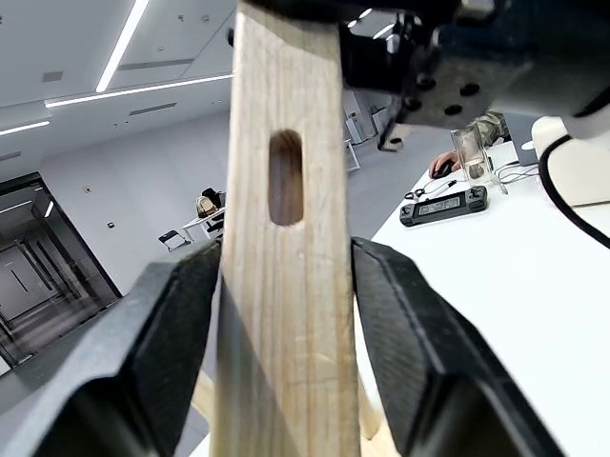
How far off is the spot at pixel <195, 294> from whoever took this picture? Roughly is fine. Approx. 3 inches
Relative to the camera, is the spot at pixel <234, 215> farther off than the spot at pixel <179, 290>? Return a boolean. True
Between the spot at pixel <350, 363> and the spot at pixel <162, 368>, which is further from where the shot was taken? The spot at pixel <350, 363>
Less than 1.2 inches from the camera: is that where the spot at pixel <254, 407> is? Return a boolean. False
how far away is the spot at pixel <307, 69> from the camera in this shot
Roughly is fine. Approx. 4 inches
Next, the distance between the spot at pixel <179, 290> and the spot at pixel <307, 69>. Roughly is fine. Approx. 3 inches
Judging from the image, how far is the spot at pixel <254, 407> from the spot at pixel <350, 363>? Roughly is fine. Approx. 1 inch
